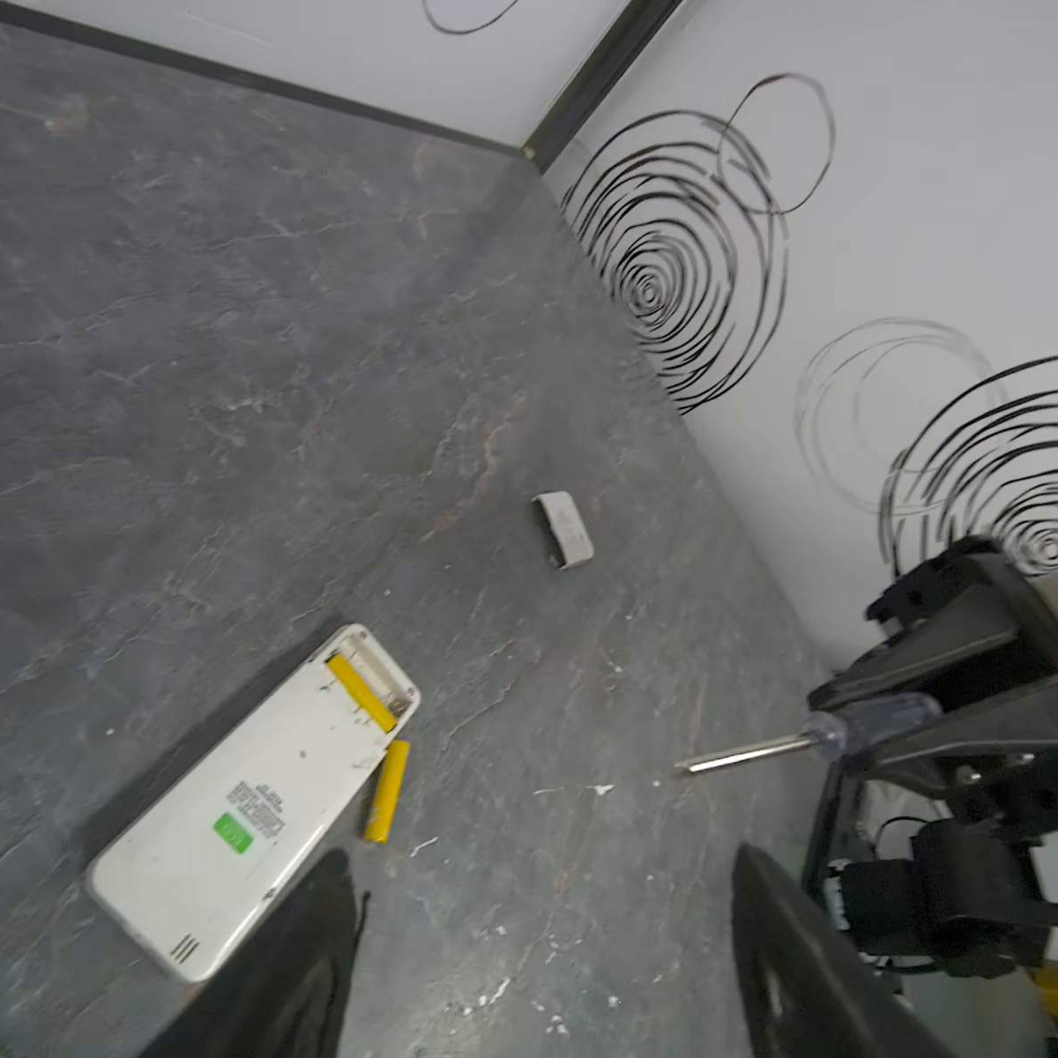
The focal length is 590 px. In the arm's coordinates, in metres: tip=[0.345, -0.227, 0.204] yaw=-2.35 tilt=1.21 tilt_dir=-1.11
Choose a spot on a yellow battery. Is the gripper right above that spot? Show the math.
Yellow battery: pixel (380, 821)
Where the gripper would land: (202, 941)
Error right in the image ≈ 0.065 m
Error up in the image ≈ 0.046 m
Image right, in the arm's axes = (cos(yaw), sin(yaw)) = (cos(-2.35), sin(-2.35)) = (-0.703, -0.711)
Image up, in the arm's axes = (-sin(yaw), cos(yaw)) = (0.711, -0.703)
Move = error right · image right + error up · image up = 0.065 · (-0.703, -0.711) + 0.046 · (0.711, -0.703) = (-0.013, -0.079) m
New position = tip + move = (0.345, -0.227) + (-0.013, -0.079) = (0.332, -0.306) m
Distance to move = √((-0.013)² + (-0.079)²) = 0.080 m
Lined up (within 0.02 m)? 0.080 ≥ 0.02, so no
